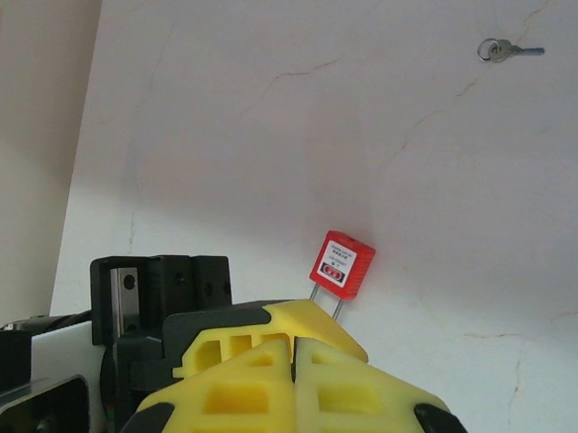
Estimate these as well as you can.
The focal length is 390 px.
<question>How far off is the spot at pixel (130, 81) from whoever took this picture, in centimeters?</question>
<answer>55.7</answer>
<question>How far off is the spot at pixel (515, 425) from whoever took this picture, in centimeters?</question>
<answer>24.9</answer>
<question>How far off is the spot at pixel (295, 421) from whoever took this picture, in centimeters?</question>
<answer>5.8</answer>
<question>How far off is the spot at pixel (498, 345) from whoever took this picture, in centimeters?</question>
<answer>26.0</answer>
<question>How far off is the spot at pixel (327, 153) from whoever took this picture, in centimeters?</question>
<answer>35.3</answer>
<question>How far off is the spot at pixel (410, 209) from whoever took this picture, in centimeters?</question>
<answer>30.4</answer>
